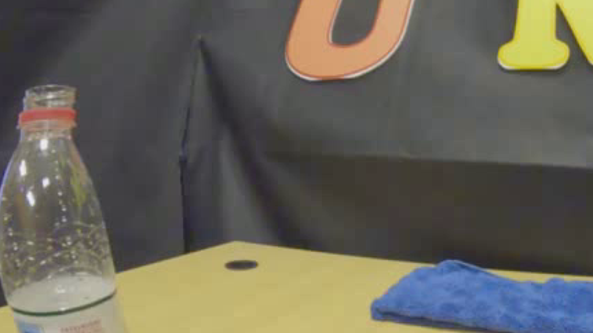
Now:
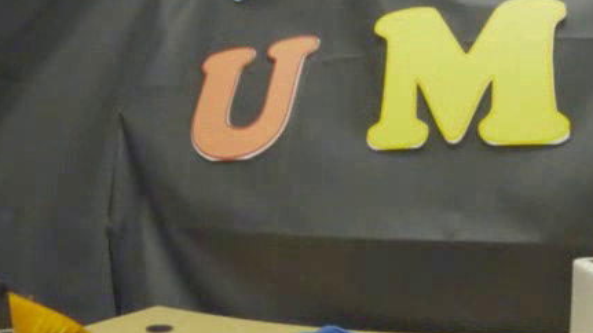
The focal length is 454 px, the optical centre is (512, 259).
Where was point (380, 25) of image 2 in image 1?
out of view
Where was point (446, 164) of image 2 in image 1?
[588, 88]
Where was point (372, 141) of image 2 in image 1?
[504, 59]
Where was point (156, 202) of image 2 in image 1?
[240, 129]
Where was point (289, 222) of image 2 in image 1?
[404, 146]
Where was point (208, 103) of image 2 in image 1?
[306, 23]
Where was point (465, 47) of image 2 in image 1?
out of view
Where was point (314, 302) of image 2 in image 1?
[424, 236]
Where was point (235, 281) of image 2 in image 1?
[333, 212]
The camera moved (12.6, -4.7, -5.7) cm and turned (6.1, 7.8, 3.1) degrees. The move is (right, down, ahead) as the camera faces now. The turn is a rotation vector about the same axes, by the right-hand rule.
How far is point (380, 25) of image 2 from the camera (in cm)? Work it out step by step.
Same point in image 1: out of view, so can't triangulate
Depth ~ 74.4 cm
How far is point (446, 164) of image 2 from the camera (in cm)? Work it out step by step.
Same point in image 1: (588, 88)
Lens distortion: too large to triangulate
Depth ~ 74.8 cm
